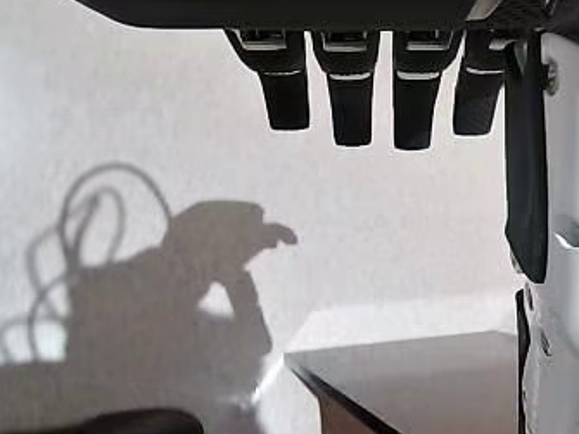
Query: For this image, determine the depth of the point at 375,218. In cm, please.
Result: 64.0 cm
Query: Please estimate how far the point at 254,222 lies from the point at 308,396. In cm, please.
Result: 18.6 cm
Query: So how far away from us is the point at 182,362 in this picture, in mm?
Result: 561 mm
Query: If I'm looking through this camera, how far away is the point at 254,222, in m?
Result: 0.608 m
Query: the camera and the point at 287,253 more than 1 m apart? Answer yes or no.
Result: no
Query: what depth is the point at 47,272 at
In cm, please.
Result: 55.7 cm
